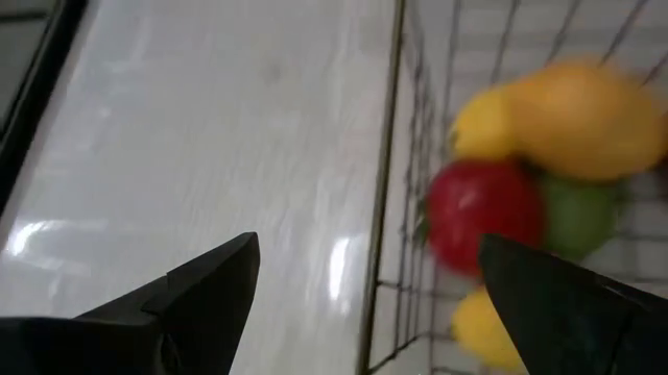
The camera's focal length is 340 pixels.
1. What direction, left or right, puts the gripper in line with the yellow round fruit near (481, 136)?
Confirmed: right.
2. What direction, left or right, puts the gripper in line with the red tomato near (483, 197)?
Confirmed: right.
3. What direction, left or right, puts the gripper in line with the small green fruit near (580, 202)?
Confirmed: right.
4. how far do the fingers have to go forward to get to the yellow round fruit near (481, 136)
81 millimetres in the pointing direction.
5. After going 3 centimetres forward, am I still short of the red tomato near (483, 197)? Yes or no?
Yes
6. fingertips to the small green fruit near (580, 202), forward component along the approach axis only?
Approx. 57 millimetres.
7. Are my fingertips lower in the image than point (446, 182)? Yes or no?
Yes.
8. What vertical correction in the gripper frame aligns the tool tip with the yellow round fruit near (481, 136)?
Shift 21 millimetres up.
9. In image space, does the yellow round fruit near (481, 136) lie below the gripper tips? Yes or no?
No.
